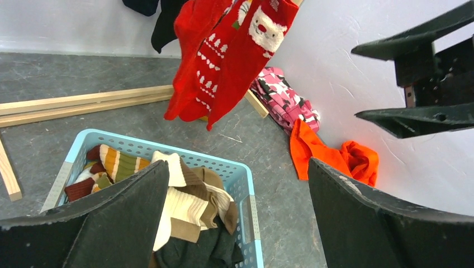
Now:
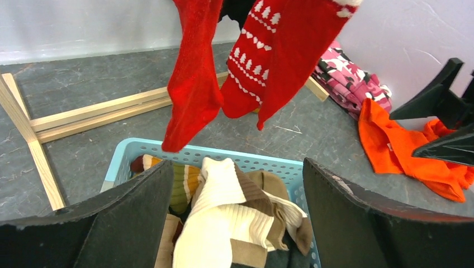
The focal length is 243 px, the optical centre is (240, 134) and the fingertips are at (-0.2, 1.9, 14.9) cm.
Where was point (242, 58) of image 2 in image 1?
[197, 74]
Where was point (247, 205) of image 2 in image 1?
[188, 192]
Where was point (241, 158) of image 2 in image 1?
[186, 155]
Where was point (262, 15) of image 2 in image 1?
[214, 44]
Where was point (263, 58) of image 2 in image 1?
[213, 76]
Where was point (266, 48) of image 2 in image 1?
[216, 68]
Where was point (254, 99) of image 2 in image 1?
[204, 107]
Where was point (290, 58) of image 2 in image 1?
[233, 79]
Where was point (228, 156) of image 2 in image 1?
[175, 151]
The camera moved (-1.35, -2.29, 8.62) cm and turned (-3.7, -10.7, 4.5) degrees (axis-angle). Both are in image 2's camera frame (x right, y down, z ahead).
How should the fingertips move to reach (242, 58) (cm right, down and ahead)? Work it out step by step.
Same point in image 1: (197, 74)
Lens distortion: small
Without the rotation = (197, 74) rotated by (3.7, 10.7, -4.5) degrees = (237, 60)
Shift in x = 237 − 242 = -5 px, too small to triangulate
Depth by eye ≈ 31.9 cm
Right of the camera = (x − centre x) × depth / focal length = (242 − 240) × 31.9 / 243 = 0.3 cm
Down from the camera = (y − centre y) × depth / focal length = (58 − 134) × 31.9 / 243 = -10.0 cm
Offset = (right, down, depth) − fingertips = (0.3, -10.0, 31.9) − (-0.2, 1.9, 14.9) = (0.5, -11.9, 17.0) cm
Would closing now pinch that exact spot? no
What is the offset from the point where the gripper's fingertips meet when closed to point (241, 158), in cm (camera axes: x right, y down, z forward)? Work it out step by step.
Same point in image 1: (186, 155)
Lens distortion: small
Without the rotation = (186, 155) rotated by (3.7, 10.7, -4.5) degrees = (233, 141)
Shift in y = 141 − 158 = -17 px
Pixels from centre = 141 − 134 = 7 px
Depth = (focal length × move down − pixels from centre × move ahead) / shift = (243 × (-2.29) − 7 × 8.62) / (-17) = (-556.47 − 60.34) / (-17) = -616.81 / (-17) = 36.3 cm
Right of the camera = (x − centre x) × depth / focal length = (241 − 240) × 36.3 / 243 = 0.1 cm
Down from the camera = (y − centre y) × depth / focal length = (158 − 134) × 36.3 / 243 = 3.6 cm
Offset = (right, down, depth) − fingertips = (0.1, 3.6, 36.3) − (-0.2, 1.9, 14.9) = (0.3, 1.7, 21.4) cm
Would closing now pinch that exact spot? no
